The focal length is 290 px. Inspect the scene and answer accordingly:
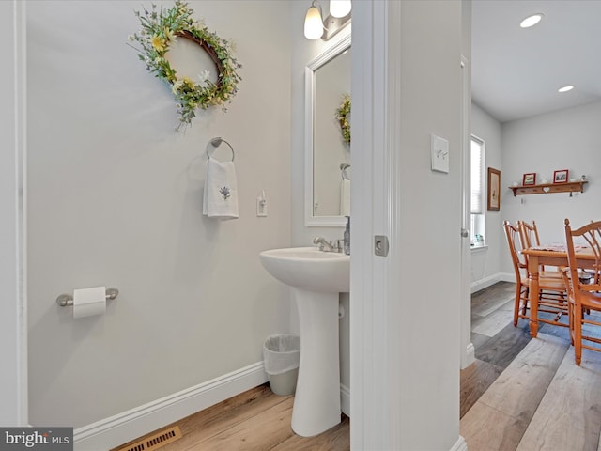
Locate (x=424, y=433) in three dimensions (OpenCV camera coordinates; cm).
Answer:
(41, 68, 94)

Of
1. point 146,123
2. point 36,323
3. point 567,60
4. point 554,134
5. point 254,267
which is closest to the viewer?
point 36,323

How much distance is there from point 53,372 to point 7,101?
3.48ft

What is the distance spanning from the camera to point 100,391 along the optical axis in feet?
4.08

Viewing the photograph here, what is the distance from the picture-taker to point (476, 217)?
13.7ft

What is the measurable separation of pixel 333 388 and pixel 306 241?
2.70ft

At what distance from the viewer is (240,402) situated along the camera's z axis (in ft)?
5.17

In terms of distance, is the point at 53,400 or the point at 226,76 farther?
the point at 226,76

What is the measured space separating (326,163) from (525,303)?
8.30ft

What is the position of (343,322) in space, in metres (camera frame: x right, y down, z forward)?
(0.23, 0.53, 1.55)

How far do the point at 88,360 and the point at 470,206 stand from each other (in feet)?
8.10

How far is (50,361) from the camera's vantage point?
1140 mm

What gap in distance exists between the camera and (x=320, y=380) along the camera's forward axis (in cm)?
137

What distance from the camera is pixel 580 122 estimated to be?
3.95 meters

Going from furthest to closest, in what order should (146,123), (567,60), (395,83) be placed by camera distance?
(567,60) > (146,123) > (395,83)

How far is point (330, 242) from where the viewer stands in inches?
63.5

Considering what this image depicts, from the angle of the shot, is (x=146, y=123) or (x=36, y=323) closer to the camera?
(x=36, y=323)

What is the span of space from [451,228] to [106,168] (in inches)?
57.4

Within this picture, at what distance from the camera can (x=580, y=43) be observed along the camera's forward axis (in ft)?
8.59

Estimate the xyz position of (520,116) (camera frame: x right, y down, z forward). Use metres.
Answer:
(3.41, -1.68, 4.41)

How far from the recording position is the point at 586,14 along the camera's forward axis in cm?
225

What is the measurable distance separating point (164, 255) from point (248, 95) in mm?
1033

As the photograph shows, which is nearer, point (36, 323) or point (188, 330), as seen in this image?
point (36, 323)
